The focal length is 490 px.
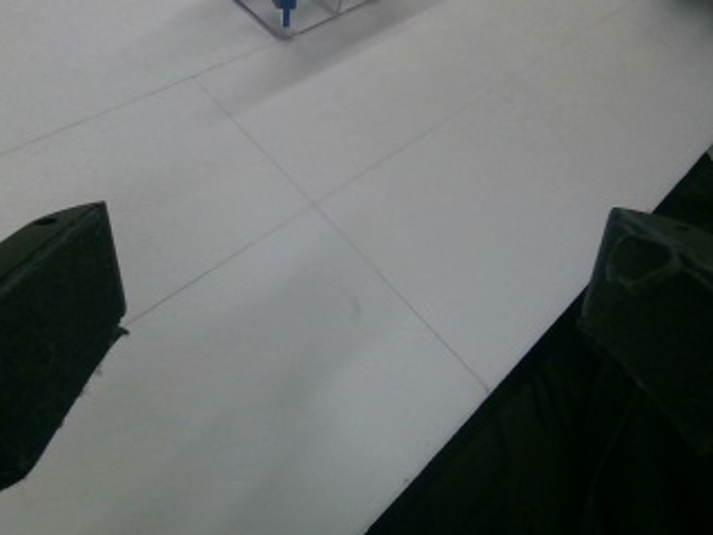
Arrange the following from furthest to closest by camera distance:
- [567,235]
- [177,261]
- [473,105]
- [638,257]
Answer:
[473,105] → [567,235] → [177,261] → [638,257]

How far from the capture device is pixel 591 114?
301mm

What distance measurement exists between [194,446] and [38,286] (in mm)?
108

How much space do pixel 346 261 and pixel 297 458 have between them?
81 millimetres

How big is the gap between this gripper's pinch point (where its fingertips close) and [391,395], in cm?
9.4

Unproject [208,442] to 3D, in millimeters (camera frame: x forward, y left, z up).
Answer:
(158, 50, -59)

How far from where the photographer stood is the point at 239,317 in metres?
0.182

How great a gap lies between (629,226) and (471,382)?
0.415 feet

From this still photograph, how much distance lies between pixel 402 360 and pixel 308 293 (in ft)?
0.149

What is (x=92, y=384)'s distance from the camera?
156mm

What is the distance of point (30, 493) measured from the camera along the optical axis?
0.137 meters

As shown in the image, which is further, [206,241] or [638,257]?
[206,241]

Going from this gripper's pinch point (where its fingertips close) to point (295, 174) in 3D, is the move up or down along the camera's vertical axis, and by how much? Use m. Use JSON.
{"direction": "up", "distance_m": 0.038}

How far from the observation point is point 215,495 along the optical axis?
151mm

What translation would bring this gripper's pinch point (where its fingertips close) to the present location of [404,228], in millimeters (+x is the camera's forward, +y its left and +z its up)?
(116, -25, 13)

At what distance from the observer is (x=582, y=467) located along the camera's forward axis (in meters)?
0.255

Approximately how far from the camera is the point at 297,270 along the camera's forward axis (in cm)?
19.8

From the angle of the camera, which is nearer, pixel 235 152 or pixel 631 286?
pixel 631 286

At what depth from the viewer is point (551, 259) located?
23.8 centimetres

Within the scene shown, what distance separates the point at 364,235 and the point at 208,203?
6.9 centimetres

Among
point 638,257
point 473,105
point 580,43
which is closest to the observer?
point 638,257

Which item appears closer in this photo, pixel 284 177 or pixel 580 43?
pixel 284 177

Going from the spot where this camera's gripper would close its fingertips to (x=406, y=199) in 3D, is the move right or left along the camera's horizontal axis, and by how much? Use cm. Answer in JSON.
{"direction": "right", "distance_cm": 2.7}

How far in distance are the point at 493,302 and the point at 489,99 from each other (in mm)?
130

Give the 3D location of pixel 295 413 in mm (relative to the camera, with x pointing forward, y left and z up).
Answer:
(171, 22, -52)

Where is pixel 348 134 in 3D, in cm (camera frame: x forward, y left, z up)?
(24.1, 0.4, 6.6)

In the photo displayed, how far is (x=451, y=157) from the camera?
0.253 metres
